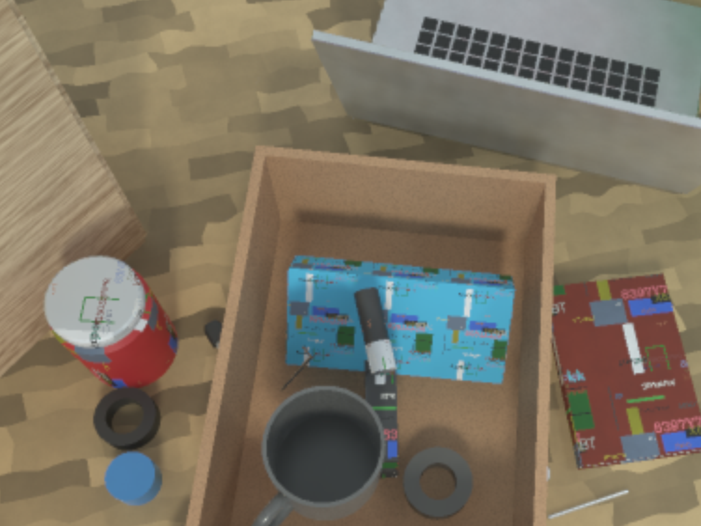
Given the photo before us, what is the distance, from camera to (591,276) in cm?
81.5

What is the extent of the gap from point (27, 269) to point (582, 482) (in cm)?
50.7

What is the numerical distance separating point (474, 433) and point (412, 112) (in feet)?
1.01

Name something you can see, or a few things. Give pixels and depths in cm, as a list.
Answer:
- box (414, 310): 73.0 cm
- book (623, 372): 75.6 cm
- battery (375, 331): 69.4 cm

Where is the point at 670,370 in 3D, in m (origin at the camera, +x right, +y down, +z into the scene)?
(0.296, 0.099, 0.754)

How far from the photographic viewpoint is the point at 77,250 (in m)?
0.77

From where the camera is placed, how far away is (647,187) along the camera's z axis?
0.85m

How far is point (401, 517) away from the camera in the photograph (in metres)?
0.72

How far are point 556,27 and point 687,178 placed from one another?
0.25 metres

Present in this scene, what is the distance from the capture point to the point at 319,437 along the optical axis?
2.220 ft

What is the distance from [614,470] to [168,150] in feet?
1.77

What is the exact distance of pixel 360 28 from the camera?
952mm

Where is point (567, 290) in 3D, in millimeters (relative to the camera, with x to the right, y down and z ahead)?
(207, 25, 793)

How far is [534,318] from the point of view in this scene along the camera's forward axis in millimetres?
710

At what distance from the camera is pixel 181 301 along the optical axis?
821 mm
